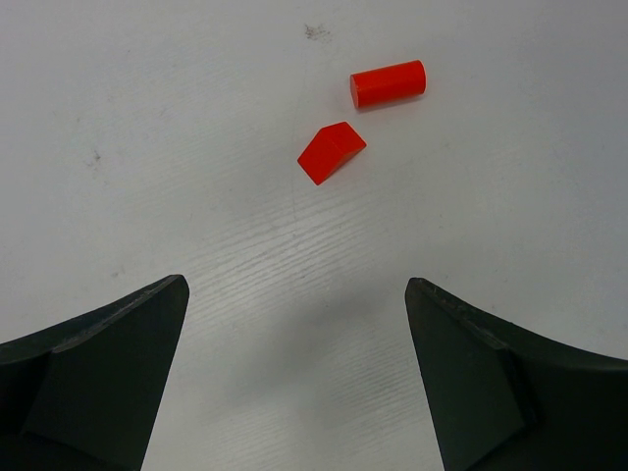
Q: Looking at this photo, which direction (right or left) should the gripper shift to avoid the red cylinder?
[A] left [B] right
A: [A]
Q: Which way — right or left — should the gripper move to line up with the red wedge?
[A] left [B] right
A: [B]
